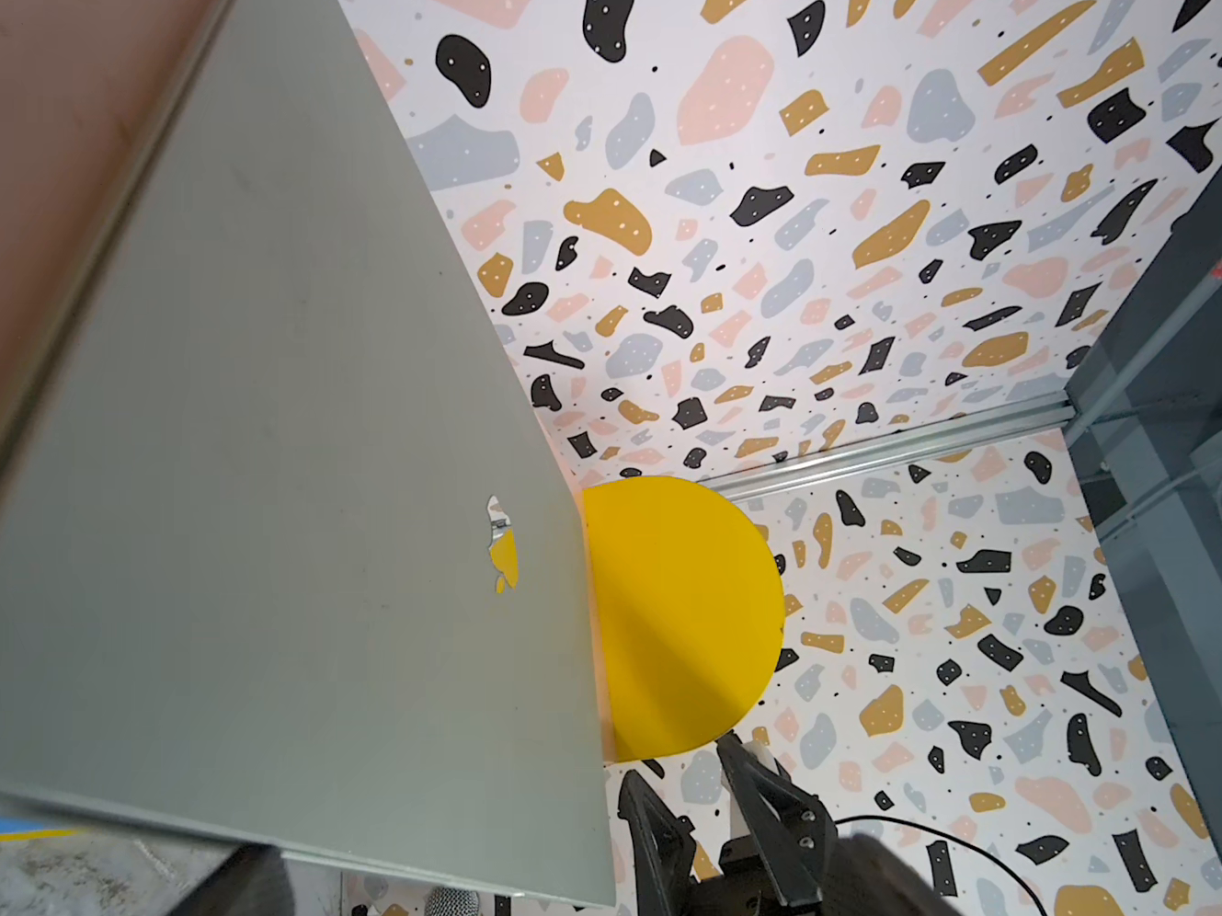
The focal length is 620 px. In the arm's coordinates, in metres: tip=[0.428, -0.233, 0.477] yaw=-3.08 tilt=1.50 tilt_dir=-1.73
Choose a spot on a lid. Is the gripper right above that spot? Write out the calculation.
Lid: pixel (263, 519)
Going straight down, the gripper lands at: (323, 905)
Offset right in the picture ~ -0.046 m
Offset up in the picture ~ 0.042 m
Picture right, in the arm's axes = (cos(yaw), sin(yaw)) = (cos(-3.08), sin(-3.08)) = (-0.998, -0.062)
Picture up, in the arm's axes = (-sin(yaw), cos(yaw)) = (0.062, -0.998)
Move = offset right * picture right + offset up * picture up = -0.046 * (-0.998, -0.062) + 0.042 * (0.062, -0.998) = (0.049, -0.039) m
Target = tip + move = (0.428, -0.233) + (0.049, -0.039) = (0.477, -0.272) m
Length of the move = sqrt(0.049**2 + (-0.039)**2) = 0.063 m
Lined up (within 0.02 m)? 0.063 >= 0.02, so no
